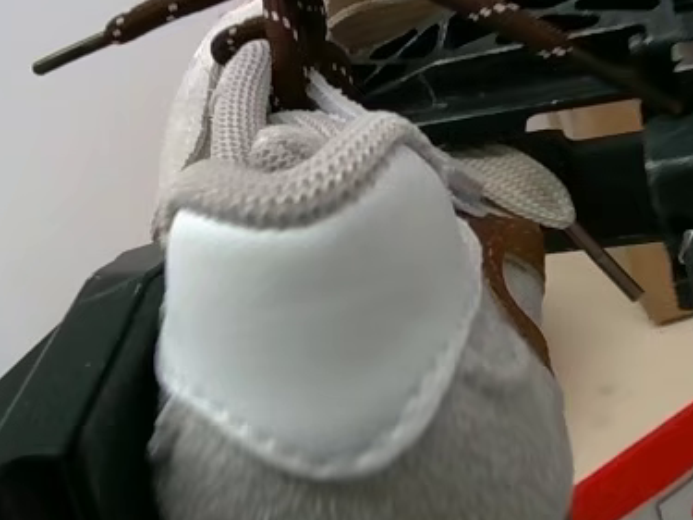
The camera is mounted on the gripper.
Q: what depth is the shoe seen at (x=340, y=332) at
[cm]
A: 6.8 cm
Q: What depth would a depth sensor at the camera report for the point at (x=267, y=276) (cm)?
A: 6.5 cm
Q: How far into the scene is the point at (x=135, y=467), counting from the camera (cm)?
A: 7.0 cm
